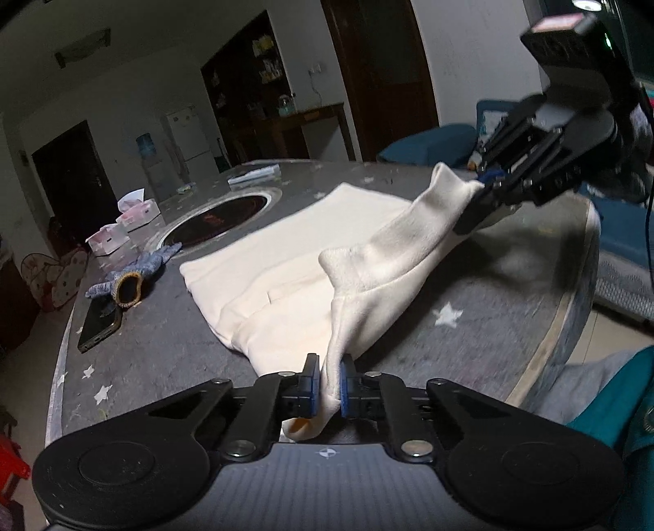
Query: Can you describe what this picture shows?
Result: Robotic grippers hold a cream-coloured garment over a grey, star-patterned table in a home, with tissue boxes, a phone and blue seating around it.
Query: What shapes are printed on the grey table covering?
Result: White stars
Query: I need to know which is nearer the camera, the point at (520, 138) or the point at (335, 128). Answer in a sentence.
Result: When the point at (520, 138) and the point at (335, 128) are compared by distance to the camera, the closer is the point at (520, 138).
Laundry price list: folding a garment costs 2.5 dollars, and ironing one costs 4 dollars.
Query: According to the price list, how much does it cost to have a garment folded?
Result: Folding a garment costs 2.5 dollars.
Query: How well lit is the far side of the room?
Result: Dim and shadowy
